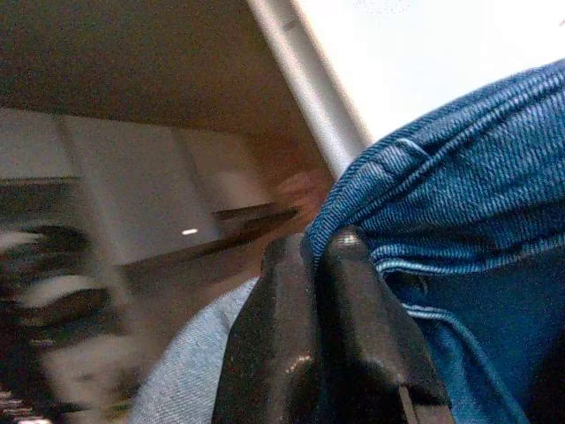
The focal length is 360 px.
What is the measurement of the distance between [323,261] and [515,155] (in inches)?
1.87

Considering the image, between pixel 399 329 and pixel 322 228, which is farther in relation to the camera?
pixel 322 228

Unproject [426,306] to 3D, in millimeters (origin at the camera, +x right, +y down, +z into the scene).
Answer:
(39, 27, 100)

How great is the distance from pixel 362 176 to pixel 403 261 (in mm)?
25

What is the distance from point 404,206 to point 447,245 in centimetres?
1.6

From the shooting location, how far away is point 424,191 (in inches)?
3.35

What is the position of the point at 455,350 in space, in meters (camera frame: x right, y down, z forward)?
(0.048, 0.039, 0.102)

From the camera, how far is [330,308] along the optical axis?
2.78 inches

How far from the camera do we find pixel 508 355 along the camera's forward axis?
0.344ft

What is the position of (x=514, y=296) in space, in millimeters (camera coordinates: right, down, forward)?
(63, 23, 98)

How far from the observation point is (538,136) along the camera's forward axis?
0.075 meters

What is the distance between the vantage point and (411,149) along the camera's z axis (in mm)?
83

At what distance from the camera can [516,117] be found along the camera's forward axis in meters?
0.075

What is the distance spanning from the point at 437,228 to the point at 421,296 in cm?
2.3

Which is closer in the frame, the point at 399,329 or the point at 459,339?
the point at 399,329

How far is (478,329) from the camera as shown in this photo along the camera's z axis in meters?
0.102

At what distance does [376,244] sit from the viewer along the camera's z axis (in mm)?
94

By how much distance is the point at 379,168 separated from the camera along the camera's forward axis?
0.283ft

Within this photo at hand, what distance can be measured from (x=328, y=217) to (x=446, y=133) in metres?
0.033

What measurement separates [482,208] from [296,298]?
0.050 metres

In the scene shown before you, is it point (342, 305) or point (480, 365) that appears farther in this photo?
point (480, 365)
